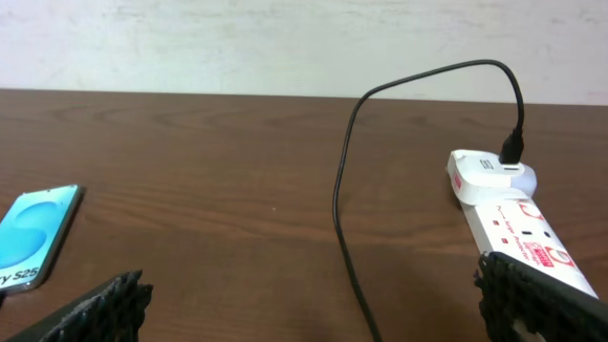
Query: Tell me which of the spot at pixel (413, 259) and the spot at pixel (130, 51) sits nearer to the lens.
Result: the spot at pixel (413, 259)
Query: Find the distance between the spot at pixel (529, 22) and the spot at pixel (495, 177).
Result: about 34.2cm
Query: For this image, is the spot at pixel (123, 114) less than 33cm away from the camera?
Result: no
